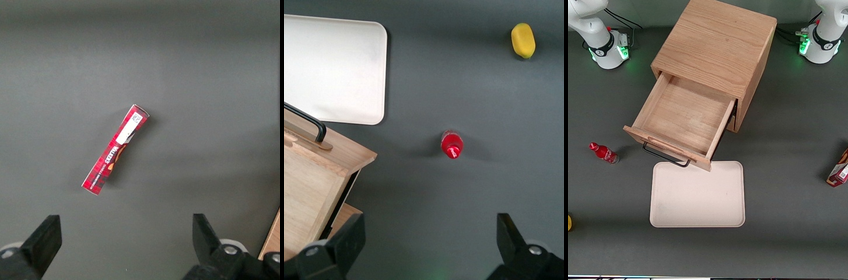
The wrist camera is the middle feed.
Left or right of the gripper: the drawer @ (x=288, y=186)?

left

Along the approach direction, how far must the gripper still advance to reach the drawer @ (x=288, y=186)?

around 27.6 cm

